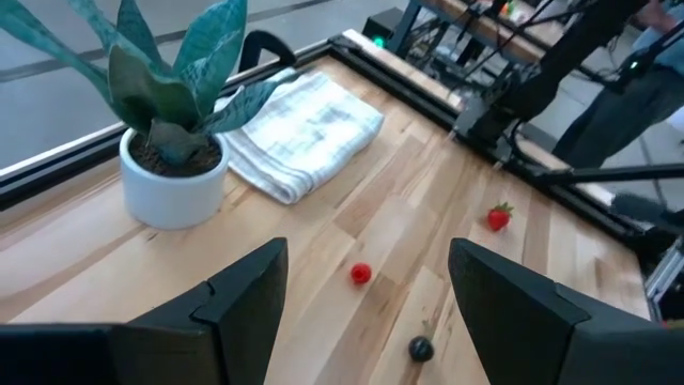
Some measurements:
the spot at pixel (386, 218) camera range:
48 cm
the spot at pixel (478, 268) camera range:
9 cm
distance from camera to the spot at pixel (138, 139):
33 cm
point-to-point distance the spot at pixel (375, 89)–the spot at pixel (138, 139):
49 cm
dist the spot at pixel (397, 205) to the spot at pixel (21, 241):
42 cm
